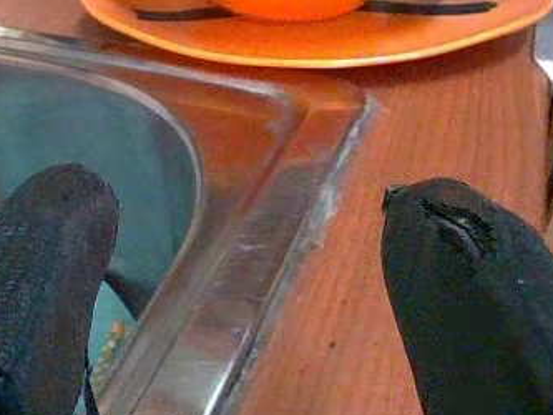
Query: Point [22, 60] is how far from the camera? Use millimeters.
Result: 312
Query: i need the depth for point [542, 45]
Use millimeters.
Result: 340
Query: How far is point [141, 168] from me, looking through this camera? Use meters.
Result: 0.295
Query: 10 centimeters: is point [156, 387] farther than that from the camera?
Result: yep
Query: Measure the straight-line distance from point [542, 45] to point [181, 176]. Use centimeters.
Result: 19.7
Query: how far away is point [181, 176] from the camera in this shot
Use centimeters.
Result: 25.9
